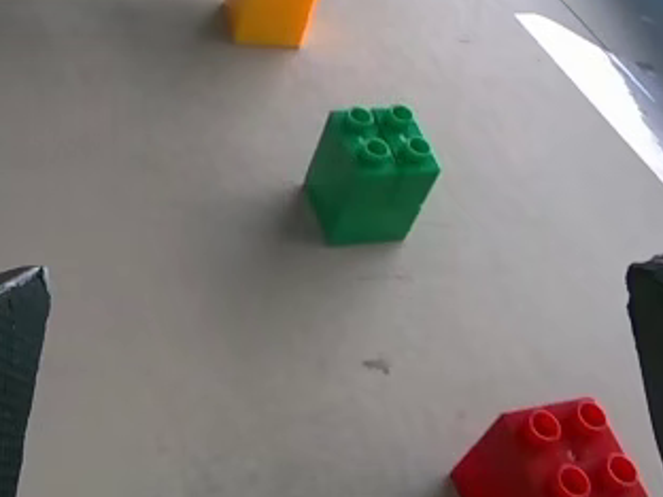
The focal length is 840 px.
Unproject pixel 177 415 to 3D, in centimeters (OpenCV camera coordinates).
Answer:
(-4.3, 4.7, 23.6)

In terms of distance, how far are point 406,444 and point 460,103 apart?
6.55 inches

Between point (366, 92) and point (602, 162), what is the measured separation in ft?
0.347

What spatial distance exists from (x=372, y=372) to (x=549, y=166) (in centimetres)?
13.8

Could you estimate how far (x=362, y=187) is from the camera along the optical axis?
26.6 cm

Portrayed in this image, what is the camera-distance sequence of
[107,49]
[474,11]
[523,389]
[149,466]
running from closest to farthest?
[149,466]
[523,389]
[107,49]
[474,11]

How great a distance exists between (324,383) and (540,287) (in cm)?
9.5

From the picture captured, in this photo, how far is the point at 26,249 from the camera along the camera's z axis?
10.03 inches

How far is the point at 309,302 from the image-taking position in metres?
0.273

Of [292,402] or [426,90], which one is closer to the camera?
[292,402]

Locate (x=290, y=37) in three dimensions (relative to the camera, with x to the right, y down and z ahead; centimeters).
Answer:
(-1.8, -8.9, 34.8)

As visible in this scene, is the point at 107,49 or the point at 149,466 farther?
the point at 107,49

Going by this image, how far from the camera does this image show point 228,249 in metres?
0.278

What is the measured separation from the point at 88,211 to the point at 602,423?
166mm

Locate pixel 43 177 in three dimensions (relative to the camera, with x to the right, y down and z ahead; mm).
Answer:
(-96, -24, 273)

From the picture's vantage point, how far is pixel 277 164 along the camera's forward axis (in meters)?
0.307

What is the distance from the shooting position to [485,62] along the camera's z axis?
387mm

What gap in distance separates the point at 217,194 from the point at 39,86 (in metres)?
0.078

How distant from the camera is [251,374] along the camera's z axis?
25.1 centimetres

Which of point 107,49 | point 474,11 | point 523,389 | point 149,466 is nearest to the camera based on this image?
point 149,466

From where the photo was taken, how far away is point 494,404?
26.8cm

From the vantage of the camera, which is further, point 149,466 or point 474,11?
point 474,11

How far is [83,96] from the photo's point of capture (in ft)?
0.985
